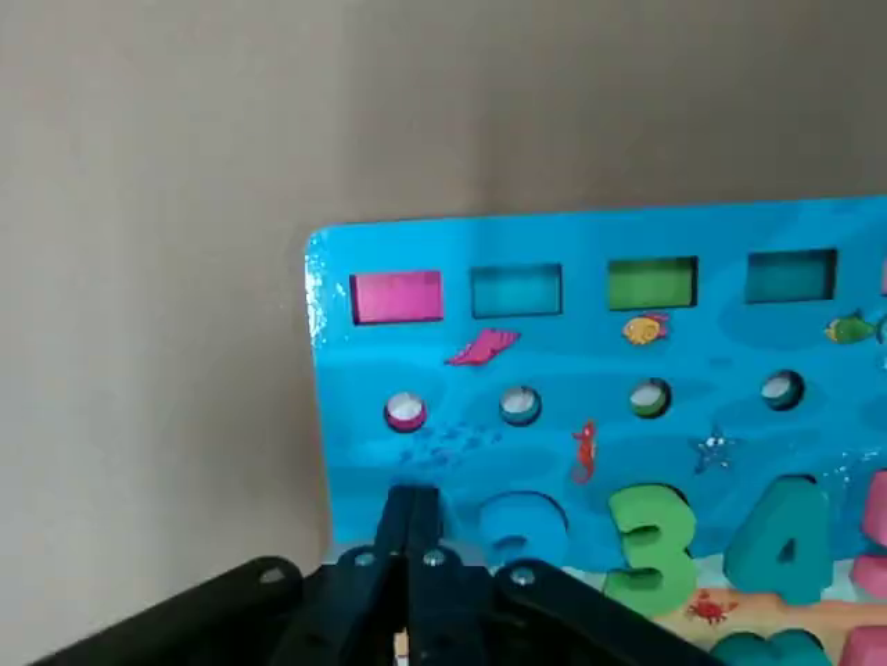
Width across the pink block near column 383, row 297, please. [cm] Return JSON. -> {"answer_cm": 1.2}
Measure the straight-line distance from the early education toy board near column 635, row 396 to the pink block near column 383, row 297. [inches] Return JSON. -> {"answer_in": 2.8}
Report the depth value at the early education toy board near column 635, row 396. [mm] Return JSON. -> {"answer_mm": 140}
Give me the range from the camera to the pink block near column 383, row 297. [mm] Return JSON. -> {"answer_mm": 135}
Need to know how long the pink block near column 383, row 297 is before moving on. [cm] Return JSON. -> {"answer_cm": 2.2}
